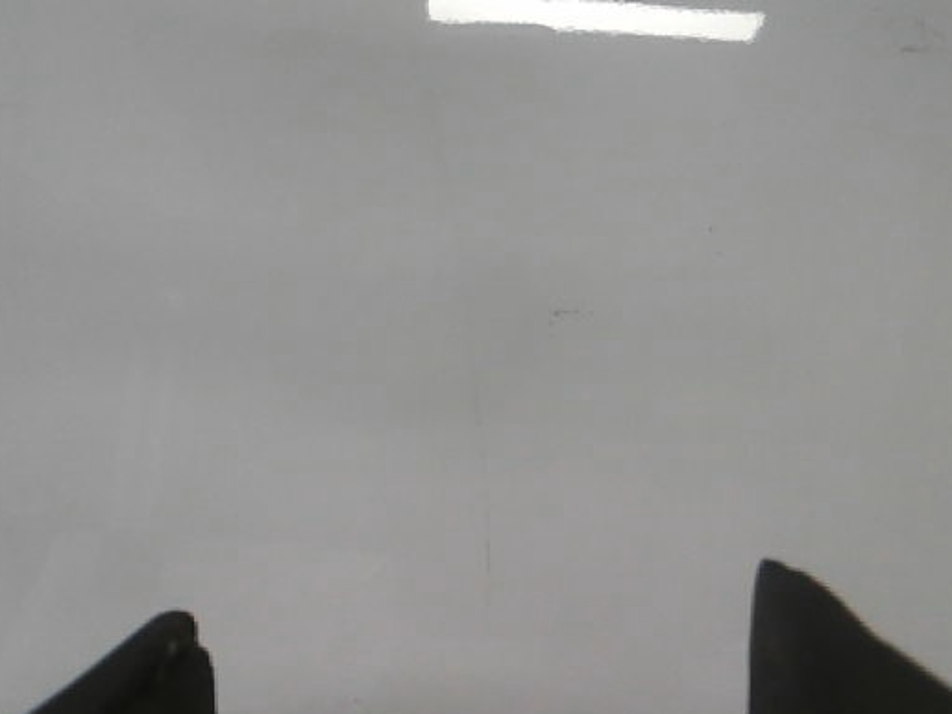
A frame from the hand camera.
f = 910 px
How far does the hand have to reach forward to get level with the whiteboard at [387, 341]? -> Still 20.3 cm.
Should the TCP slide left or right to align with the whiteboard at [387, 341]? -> From what I can see, left.
